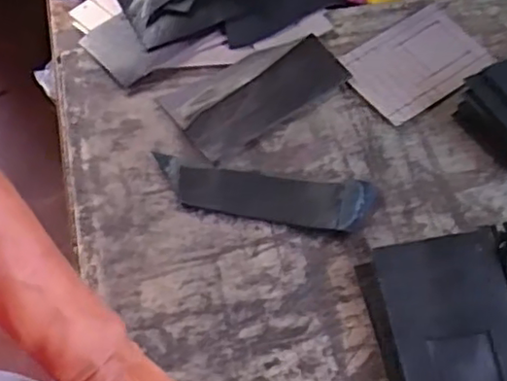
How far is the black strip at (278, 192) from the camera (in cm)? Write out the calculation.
Edges: (165, 177), (375, 206)
Physical size ≈ 16.9 cm
Size in the image = √((375 - 165)² + (206 - 177)²) = 212 px
Focal length ≈ 650 px
Distance from the camera = focal length · physical size / size in the image = 650 · 16.9 / 212 = 51.8 cm
